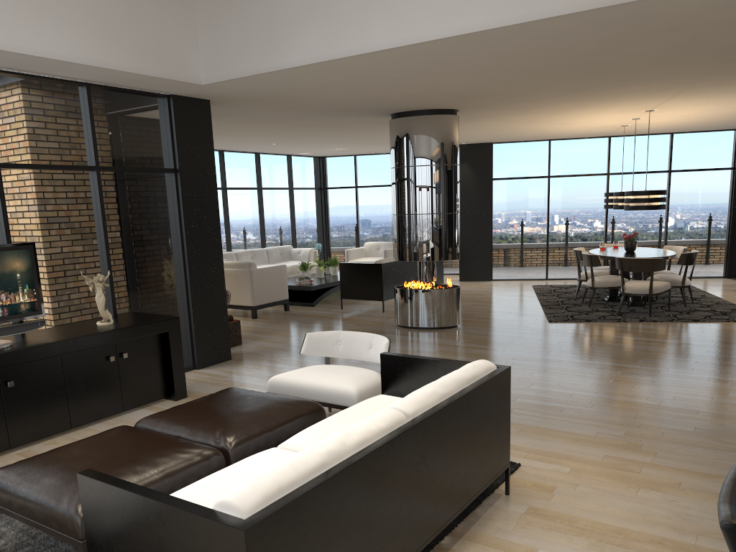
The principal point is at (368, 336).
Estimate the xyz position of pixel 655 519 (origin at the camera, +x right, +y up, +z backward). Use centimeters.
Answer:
(147, -93, -325)

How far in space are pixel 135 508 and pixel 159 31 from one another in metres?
4.58

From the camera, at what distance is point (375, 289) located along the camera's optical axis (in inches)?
383

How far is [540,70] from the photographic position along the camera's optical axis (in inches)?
222

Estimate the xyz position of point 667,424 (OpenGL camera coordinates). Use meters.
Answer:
(2.16, -0.63, -4.58)

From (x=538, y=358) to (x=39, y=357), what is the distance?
4.62 meters

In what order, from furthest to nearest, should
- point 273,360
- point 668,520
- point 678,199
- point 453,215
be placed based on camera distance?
point 678,199
point 453,215
point 273,360
point 668,520

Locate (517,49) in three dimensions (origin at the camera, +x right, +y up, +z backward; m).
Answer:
(1.13, 2.18, -4.81)

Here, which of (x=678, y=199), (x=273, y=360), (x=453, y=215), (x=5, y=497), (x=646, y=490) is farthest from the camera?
(x=678, y=199)

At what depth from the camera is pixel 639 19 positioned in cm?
411

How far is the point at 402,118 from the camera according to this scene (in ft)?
25.8

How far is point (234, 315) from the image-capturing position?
9.94 meters

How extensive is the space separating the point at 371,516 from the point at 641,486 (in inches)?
79.4

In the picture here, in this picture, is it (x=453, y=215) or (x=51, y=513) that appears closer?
(x=51, y=513)

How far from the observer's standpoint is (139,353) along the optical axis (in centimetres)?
531

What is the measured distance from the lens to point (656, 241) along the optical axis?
12302mm

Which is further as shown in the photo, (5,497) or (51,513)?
(5,497)

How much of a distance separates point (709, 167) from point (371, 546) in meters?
12.1

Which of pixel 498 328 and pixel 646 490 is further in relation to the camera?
pixel 498 328

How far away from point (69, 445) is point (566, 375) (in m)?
4.31

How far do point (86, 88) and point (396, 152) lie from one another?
3801 millimetres

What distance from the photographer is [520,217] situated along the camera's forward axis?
1274 cm

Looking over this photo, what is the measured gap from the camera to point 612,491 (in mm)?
3574
